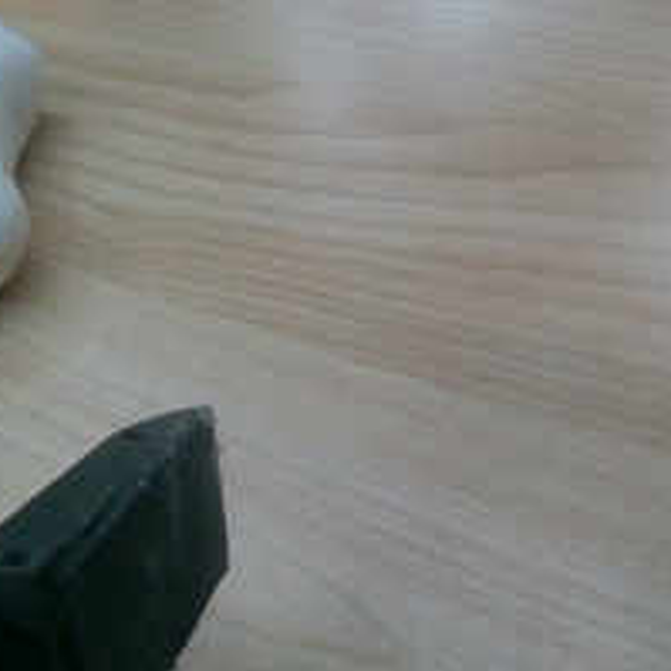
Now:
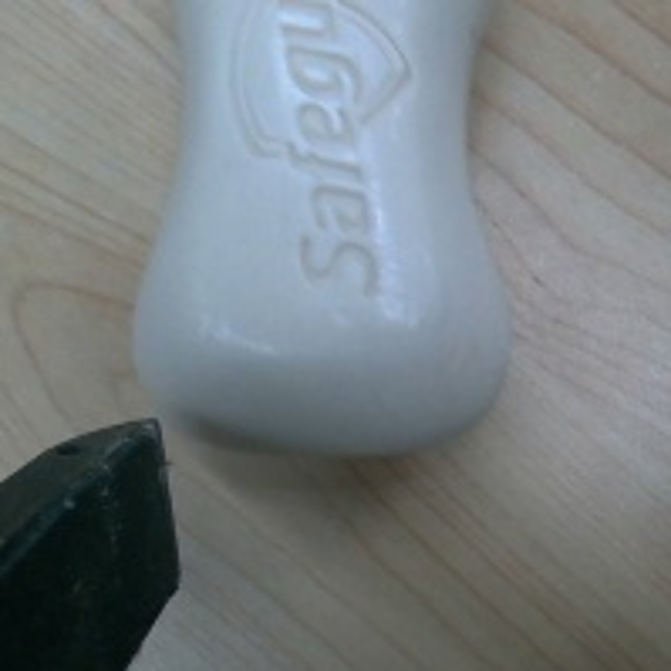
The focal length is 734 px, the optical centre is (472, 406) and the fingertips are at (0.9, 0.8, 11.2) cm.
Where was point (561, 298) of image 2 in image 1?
[105, 238]
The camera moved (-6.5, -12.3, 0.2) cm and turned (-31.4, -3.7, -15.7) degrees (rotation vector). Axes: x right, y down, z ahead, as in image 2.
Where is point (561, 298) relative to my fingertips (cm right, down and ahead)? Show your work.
Match in image 1: (105, 238)
Lens distortion: small
Without the rotation = (105, 238) rotated by (31.4, 3.7, 15.7) degrees = (177, -432)
Parallax in y = -432 - 298 = -730 px
Pixels from centre = -432 - 406 = -838 px
Depth = (focal length × move down - pixels from centre × move ahead) / parallax = (734 × (-12.3) - (-838) × 0.2) / (-730) = (-9028.2 - (-167.6)) / (-730) = -8860.6 / (-730) = 12.1 cm
Right of the camera = (x - centre x) × depth / focal length = (561 - 472) × 12.1 / 734 = 1.5 cm
Down from the camera = (y - centre y) × depth / focal length = (298 - 406) × 12.1 / 734 = -1.8 cm
Offset = (right, down, depth) - fingertips = (1.5, -1.8, 12.1) - (0.9, 0.8, 11.2) = (0.6, -2.6, 0.9) cm
Between the fingers? no
